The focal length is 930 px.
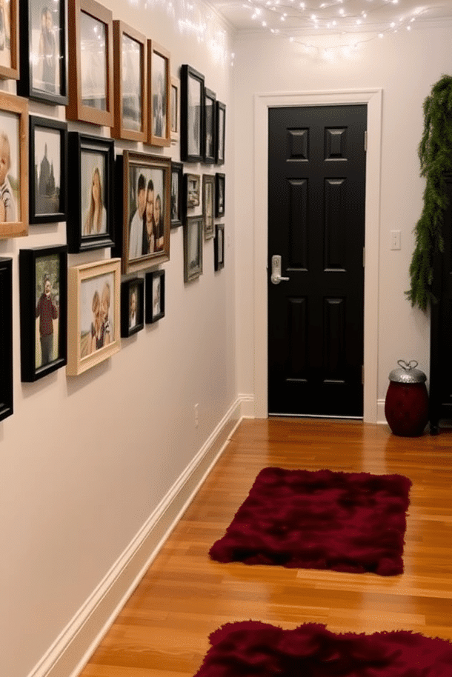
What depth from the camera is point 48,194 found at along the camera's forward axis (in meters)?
2.56

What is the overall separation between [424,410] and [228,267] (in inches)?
57.3

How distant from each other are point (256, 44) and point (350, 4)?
103 cm

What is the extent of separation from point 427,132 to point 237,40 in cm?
132

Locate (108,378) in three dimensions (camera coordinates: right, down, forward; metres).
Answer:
(-0.40, 0.14, 3.18)

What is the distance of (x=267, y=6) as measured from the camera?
16.1 feet

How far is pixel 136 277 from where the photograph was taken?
3.47 meters

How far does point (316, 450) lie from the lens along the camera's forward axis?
5287 millimetres

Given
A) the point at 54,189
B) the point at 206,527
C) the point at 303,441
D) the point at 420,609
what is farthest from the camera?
the point at 303,441

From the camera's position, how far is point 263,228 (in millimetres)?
5885

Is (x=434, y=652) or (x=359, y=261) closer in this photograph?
(x=434, y=652)

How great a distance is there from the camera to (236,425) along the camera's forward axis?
5822 millimetres

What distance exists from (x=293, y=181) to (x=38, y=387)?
3577 mm

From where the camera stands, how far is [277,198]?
5860 mm

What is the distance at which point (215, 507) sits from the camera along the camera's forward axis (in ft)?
14.3

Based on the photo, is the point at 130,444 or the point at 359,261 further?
the point at 359,261

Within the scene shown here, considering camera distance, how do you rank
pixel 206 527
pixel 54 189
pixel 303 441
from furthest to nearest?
1. pixel 303 441
2. pixel 206 527
3. pixel 54 189

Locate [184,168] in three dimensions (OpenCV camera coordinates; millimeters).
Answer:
(-197, -801, 4335)

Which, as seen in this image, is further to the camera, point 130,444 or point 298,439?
point 298,439

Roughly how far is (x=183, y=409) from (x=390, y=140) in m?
2.30

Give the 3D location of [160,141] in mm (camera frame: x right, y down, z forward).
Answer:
(-259, -776, 3628)

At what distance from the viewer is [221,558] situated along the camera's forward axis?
12.2 ft

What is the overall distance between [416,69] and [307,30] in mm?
694
